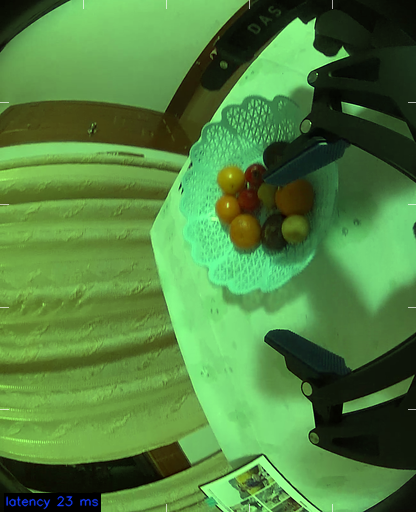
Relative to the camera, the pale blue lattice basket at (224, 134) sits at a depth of 0.223 m.
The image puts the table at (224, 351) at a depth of 0.305 m.
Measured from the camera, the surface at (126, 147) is 1.165 m away.
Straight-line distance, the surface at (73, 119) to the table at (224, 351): 1.944 m.
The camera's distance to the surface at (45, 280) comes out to 0.502 m.
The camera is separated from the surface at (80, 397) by 0.315 m.
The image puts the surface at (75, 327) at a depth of 0.499 m.
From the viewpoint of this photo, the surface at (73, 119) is 1.047 m away.
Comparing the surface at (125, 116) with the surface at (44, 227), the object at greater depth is the surface at (125, 116).
